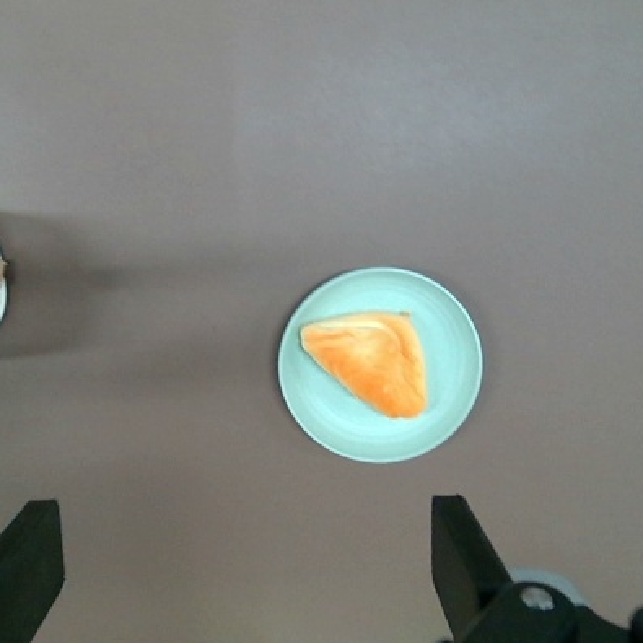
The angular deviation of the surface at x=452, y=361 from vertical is 85°.
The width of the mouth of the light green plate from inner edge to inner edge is 18.6 centimeters.
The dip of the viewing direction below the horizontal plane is 76°.
